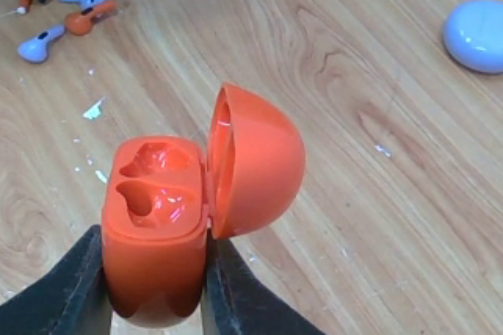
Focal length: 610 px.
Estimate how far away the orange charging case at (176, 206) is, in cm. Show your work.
Real size ≈ 4.8 cm
Endpoints: (108, 283), (270, 103)
Apparent size = √((270 − 108)² + (283 − 103)²) = 242 px
Distance = focal length × real size ÷ apparent size = 610 × 4.8 ÷ 242 = 12.1 cm
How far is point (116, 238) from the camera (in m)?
0.111
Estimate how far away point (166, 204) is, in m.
0.122
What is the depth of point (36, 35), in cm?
36.7
